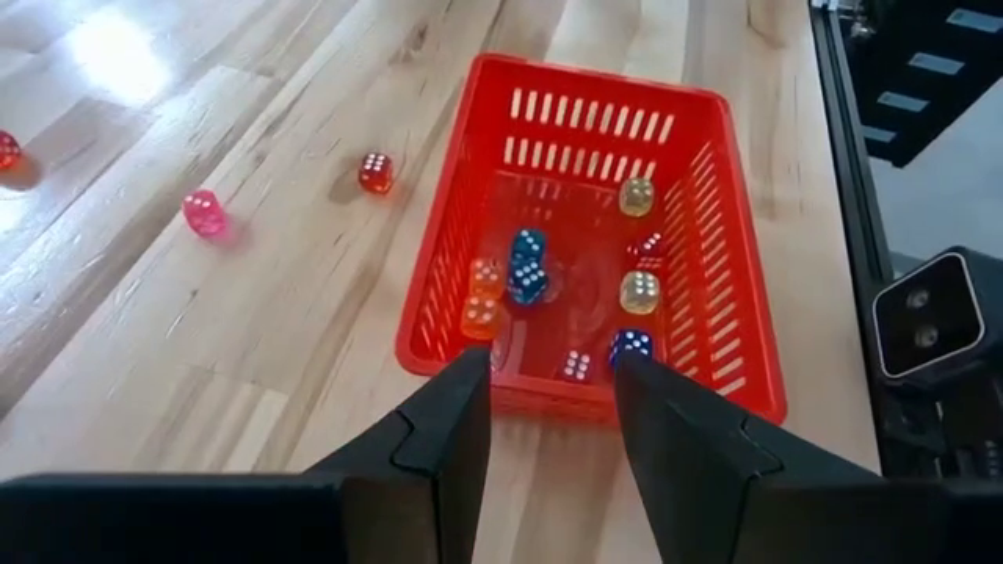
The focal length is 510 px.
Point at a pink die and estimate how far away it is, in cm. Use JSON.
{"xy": [204, 212], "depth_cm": 21.8}
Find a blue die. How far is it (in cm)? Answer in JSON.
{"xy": [527, 276], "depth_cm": 21.1}
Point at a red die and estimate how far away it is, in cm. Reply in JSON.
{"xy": [378, 166], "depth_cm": 24.0}
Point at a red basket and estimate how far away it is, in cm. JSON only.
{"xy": [561, 130], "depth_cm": 24.3}
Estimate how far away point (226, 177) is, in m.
0.244
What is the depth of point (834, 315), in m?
0.238
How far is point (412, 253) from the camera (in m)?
0.232
